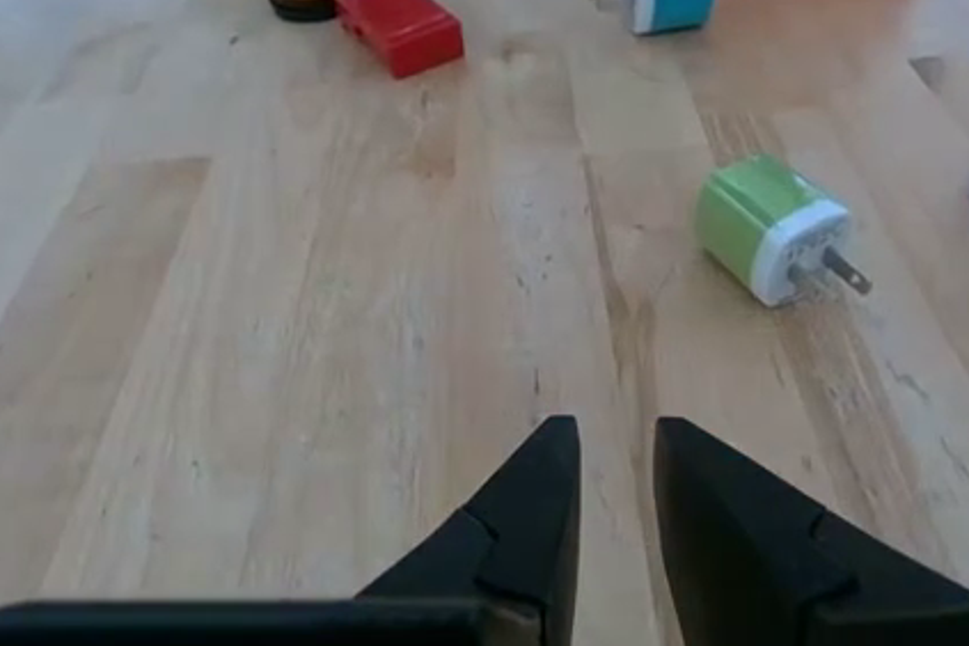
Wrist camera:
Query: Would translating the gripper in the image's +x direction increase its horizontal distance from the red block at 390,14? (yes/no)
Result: yes
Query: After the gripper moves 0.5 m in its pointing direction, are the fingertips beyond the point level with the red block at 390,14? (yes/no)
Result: yes
